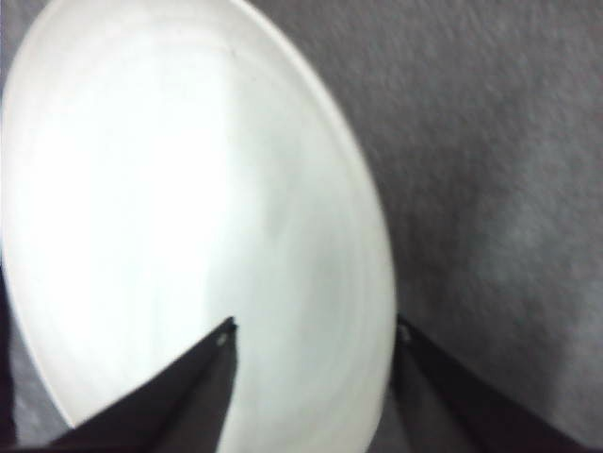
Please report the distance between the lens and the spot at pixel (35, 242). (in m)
0.218 metres
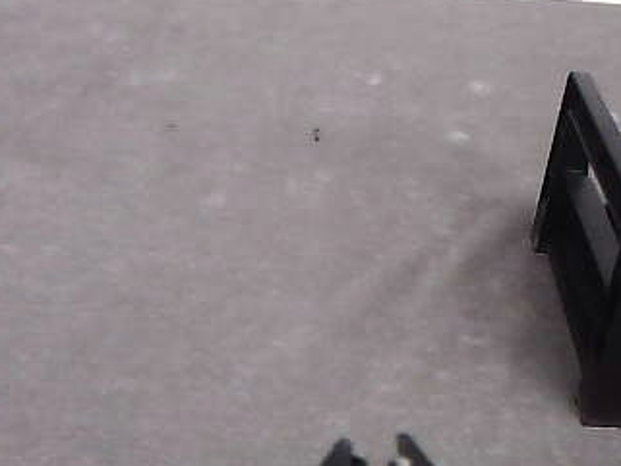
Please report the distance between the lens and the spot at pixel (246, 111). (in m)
0.495 metres
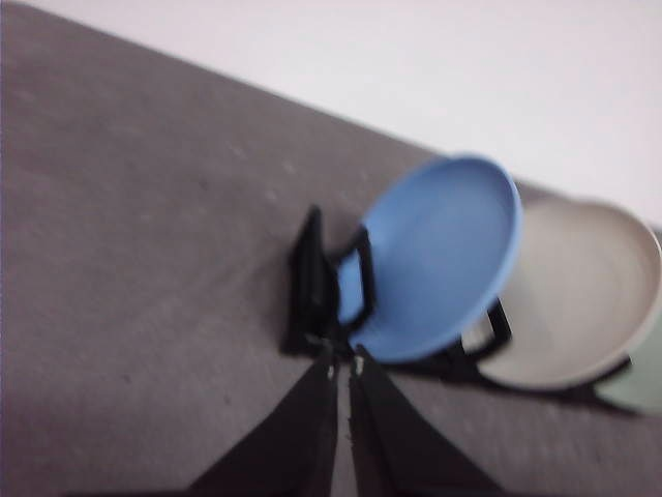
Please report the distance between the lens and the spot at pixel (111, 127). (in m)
0.575 metres
